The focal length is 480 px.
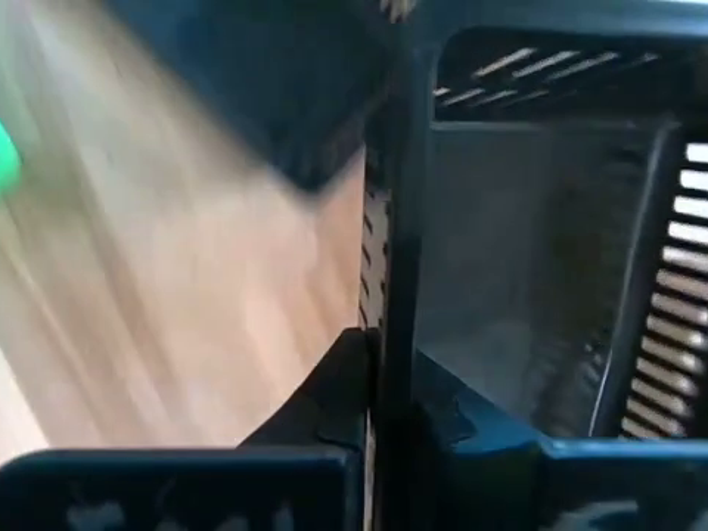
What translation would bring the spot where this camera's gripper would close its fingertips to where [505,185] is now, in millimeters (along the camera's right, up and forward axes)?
(45, 45, 48)

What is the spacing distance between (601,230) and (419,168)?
129 millimetres

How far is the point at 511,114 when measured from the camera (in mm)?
147

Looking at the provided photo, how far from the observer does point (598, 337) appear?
18.2 cm

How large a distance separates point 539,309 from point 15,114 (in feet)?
0.68

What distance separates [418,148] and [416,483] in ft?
0.16

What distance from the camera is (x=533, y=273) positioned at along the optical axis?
0.17 metres

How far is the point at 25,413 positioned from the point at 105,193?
0.299 ft

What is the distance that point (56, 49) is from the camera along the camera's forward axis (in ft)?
0.59

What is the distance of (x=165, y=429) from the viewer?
0.20 m

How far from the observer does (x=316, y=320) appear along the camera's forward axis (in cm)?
21.7

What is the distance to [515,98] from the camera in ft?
0.43

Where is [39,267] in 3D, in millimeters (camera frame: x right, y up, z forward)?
(-122, -1, 178)

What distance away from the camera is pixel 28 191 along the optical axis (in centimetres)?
17.6

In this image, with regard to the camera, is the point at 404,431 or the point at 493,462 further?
the point at 404,431

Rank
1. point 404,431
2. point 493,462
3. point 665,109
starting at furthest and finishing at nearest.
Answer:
point 665,109 > point 404,431 > point 493,462

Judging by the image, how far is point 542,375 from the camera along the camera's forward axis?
179mm

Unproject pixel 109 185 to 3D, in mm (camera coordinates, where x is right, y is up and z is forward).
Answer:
(-98, 32, 186)

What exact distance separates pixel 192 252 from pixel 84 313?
0.05 meters

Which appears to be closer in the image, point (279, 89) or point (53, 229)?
point (53, 229)

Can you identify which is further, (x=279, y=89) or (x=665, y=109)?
(x=279, y=89)

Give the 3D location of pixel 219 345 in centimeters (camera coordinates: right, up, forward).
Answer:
(-5.8, -3.5, 20.2)

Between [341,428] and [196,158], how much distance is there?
0.16 m

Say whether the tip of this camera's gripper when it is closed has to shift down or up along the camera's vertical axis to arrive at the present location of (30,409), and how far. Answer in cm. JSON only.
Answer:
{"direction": "down", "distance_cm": 3.7}

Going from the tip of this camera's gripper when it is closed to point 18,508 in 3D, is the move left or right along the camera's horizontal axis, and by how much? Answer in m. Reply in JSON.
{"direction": "left", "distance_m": 0.029}

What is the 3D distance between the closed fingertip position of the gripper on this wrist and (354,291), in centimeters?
11.3

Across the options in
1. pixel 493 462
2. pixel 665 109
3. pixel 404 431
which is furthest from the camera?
pixel 665 109
